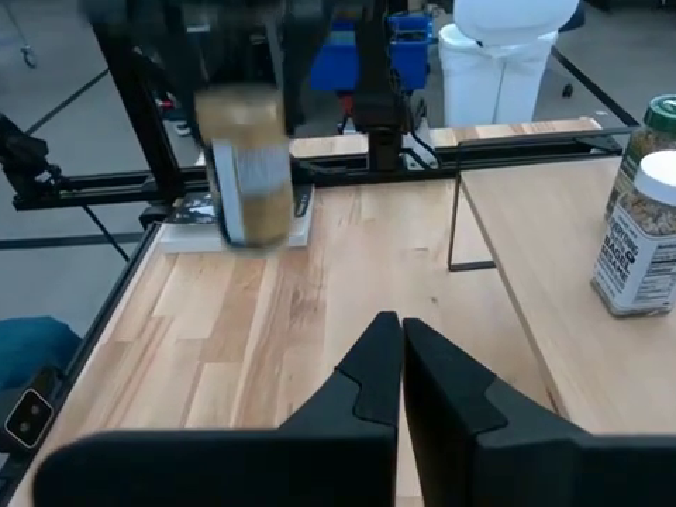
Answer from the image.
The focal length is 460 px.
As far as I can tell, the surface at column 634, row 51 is 311.0 centimeters from the camera.
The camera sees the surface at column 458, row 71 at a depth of 179.2 centimeters.
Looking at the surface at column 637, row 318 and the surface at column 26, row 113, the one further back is the surface at column 26, row 113.
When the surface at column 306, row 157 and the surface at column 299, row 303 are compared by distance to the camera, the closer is the surface at column 299, row 303.
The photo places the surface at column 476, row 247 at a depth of 60.6 centimeters.
